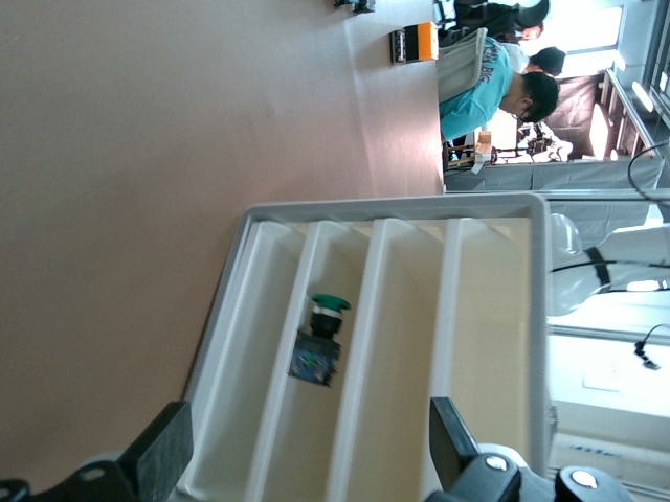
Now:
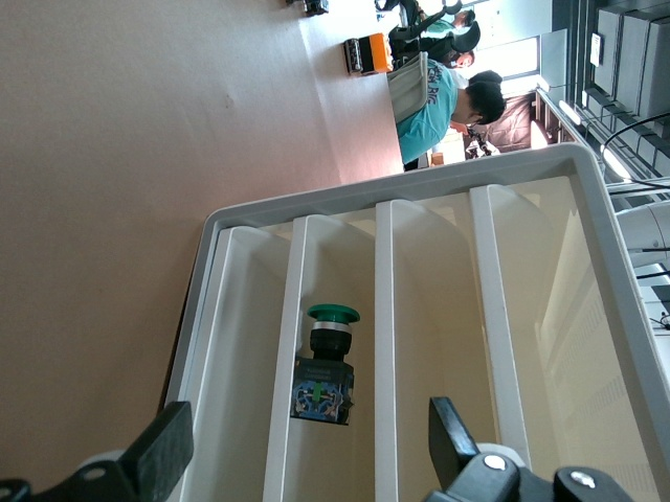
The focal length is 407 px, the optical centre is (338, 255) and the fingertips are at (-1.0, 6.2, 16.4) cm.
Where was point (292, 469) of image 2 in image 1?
[286, 413]
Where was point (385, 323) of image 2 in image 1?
[365, 317]
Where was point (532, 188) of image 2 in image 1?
[502, 222]
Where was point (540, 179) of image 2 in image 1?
[508, 217]
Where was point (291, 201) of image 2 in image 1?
[310, 207]
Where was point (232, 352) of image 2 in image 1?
[252, 320]
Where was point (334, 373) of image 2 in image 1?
[323, 348]
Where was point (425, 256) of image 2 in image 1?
[415, 262]
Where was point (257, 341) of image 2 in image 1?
[273, 312]
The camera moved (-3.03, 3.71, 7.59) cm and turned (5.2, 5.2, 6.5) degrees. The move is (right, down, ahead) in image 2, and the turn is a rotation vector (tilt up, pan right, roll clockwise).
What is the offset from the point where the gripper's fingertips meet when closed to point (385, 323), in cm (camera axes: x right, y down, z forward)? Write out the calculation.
Same point in image 1: (365, 317)
Lens distortion: small
With the camera's turn undone = (365, 317) rotated by (-5.2, -5.2, -6.5) degrees = (337, 354)
Shift in x = 337 - 385 = -48 px
Pixels from centre = 337 - 338 = -1 px
Depth = (focal length * move right - pixels from centre * move ahead) / shift = (407 * (-3.03) - (-1) * 7.59) / (-48) = (-1233.21 - (-7.59)) / (-48) = -1225.62 / (-48) = 25.5 cm
Right of the camera = (x - centre x) * depth / focal length = (385 - 338) * 25.5 / 407 = 2.9 cm
Down from the camera = (y - centre y) * depth / focal length = (323 - 255) * 25.5 / 407 = 4.3 cm
Offset = (right, down, depth) - fingertips = (2.9, 4.3, 25.5) - (-1.0, 6.2, 16.4) = (3.9, -1.9, 9.1) cm
If I closed now, would that point be between the fingertips? no
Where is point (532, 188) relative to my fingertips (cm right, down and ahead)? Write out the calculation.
Same point in image 1: (502, 222)
Lens distortion: small
With the camera's turn undone = (502, 222) rotated by (-5.2, -5.2, -6.5) degrees = (457, 244)
Shift in x = 457 - 532 = -75 px
Pixels from centre = 457 - 338 = 119 px
Depth = (focal length * move right - pixels from centre * move ahead) / shift = (407 * (-3.03) - 119 * 7.59) / (-75) = (-1233.21 - 903.21) / (-75) = -2136.42 / (-75) = 28.5 cm
Right of the camera ≈ 13.7 cm
Down from the camera ≈ -4.7 cm
Offset = (right, down, depth) - fingertips = (13.7, -4.7, 28.5) - (-1.0, 6.2, 16.4) = (14.7, -10.9, 12.1) cm
If I closed now, would that point be between the fingertips? no
